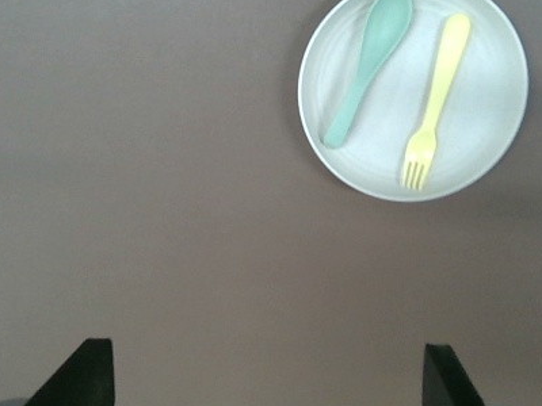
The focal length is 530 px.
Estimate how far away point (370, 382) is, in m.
0.566
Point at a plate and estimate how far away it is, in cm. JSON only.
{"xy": [483, 111], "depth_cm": 48.0}
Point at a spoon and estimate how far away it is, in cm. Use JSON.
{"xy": [389, 16], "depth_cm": 44.9}
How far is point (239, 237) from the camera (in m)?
0.528
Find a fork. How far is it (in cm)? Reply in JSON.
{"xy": [455, 30], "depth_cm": 45.6}
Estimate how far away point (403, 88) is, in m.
0.480
